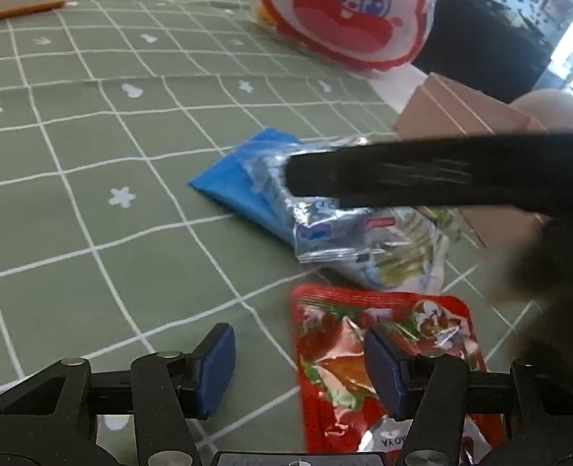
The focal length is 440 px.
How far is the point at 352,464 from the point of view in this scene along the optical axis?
6.1 cm

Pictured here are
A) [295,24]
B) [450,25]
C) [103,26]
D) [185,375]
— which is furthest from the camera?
[450,25]

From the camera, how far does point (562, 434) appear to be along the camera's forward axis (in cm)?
5.9

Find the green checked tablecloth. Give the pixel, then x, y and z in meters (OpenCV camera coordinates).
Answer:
[35,194], at (-0.121, -0.018, 0.185)

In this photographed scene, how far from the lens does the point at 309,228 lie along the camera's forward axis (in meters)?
0.208

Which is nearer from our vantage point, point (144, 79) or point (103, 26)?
point (144, 79)

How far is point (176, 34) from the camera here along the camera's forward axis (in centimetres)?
37.5

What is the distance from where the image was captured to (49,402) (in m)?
0.082

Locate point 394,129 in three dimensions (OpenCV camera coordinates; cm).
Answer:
(10.4, -9.9, 40.5)

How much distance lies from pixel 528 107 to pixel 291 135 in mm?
706

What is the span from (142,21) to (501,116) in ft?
1.309

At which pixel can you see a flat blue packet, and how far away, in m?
(239, 171), 0.241 m

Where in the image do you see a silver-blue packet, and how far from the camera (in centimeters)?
(338, 223), 21.7 centimeters

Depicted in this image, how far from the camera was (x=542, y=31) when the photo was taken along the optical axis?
1704 mm

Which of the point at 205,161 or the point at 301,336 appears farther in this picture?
the point at 205,161

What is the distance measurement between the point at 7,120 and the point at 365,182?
0.210 m

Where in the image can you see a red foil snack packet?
[355, 352]

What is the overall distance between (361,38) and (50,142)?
0.368m

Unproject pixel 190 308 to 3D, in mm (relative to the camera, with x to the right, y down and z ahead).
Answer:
(-40, 32, 178)

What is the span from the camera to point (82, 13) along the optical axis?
343 mm

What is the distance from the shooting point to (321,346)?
0.592 ft
